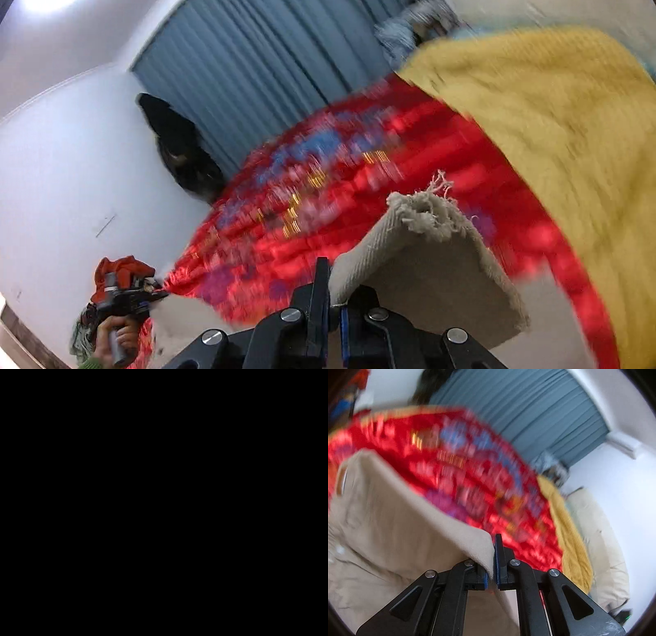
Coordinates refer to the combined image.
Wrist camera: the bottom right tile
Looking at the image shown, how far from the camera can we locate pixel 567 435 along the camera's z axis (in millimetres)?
1737

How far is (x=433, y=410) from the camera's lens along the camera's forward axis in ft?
1.86

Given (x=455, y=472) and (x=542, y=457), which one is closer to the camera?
(x=455, y=472)

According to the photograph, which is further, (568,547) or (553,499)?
(553,499)

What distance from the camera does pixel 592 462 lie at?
1775 mm

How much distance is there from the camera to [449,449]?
0.46 meters

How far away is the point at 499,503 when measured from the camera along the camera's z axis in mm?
474

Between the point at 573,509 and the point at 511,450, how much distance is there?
1046 mm

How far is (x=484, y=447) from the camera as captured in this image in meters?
0.74

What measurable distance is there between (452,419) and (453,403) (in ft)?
4.97

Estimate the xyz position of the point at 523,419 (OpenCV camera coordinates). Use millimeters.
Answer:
(548, -1455, 1719)

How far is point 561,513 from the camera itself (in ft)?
3.58

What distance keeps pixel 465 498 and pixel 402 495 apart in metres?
0.27

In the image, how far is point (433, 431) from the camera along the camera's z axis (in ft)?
1.45

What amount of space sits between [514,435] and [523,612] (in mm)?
2305

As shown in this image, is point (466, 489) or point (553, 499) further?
point (553, 499)

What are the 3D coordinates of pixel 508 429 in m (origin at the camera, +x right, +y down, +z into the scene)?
(0.308, -1.303, 1.871)
